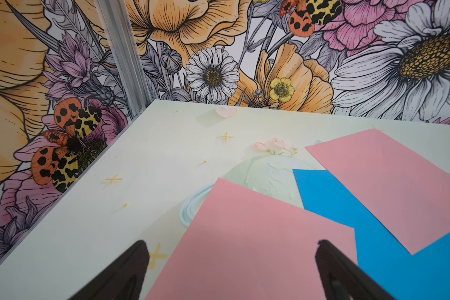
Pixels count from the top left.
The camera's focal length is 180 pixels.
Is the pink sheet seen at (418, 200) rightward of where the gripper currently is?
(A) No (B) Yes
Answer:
(B)
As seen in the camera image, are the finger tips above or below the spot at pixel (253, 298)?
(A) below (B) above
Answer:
(B)
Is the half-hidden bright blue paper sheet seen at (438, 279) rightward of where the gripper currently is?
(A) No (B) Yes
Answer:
(B)
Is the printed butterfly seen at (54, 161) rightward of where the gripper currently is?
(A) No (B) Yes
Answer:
(A)
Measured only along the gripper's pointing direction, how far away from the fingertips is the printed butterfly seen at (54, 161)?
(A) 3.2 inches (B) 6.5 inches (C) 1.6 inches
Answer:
(B)
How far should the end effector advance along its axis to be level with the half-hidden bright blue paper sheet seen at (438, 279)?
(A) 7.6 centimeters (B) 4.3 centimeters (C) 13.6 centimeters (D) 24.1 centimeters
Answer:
(B)
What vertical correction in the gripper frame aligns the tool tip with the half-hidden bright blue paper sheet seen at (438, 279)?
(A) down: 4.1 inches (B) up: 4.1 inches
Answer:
(A)
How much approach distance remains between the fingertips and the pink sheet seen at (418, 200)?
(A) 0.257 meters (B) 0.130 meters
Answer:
(B)
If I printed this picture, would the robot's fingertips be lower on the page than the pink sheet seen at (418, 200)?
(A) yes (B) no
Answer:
(A)
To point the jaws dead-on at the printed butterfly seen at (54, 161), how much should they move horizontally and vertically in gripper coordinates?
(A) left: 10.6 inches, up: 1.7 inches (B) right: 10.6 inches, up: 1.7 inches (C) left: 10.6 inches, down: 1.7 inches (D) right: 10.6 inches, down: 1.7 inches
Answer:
(C)
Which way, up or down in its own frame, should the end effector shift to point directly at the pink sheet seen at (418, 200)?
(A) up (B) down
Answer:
(B)
